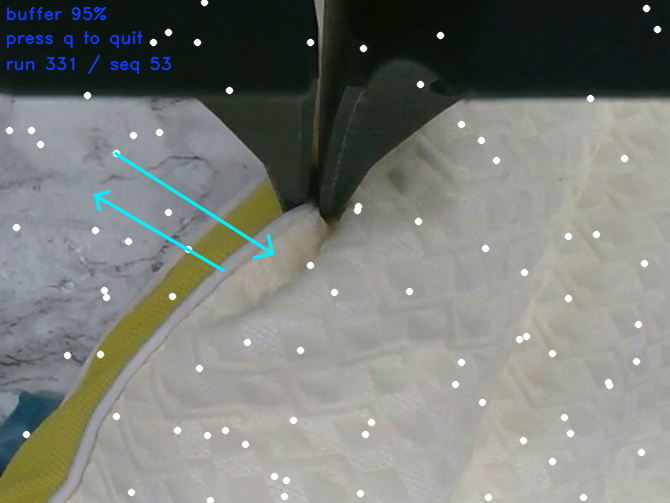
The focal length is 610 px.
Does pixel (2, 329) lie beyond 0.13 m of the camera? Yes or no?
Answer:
Yes.
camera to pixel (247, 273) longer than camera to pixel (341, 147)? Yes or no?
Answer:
Yes.
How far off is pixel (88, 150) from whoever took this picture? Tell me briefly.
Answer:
Around 0.312 m.
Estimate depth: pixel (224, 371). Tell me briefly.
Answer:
It's about 0.133 m away.
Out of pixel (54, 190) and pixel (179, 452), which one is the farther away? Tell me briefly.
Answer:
Pixel (54, 190) is more distant.
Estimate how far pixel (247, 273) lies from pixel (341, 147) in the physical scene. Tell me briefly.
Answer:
Around 0.045 m.
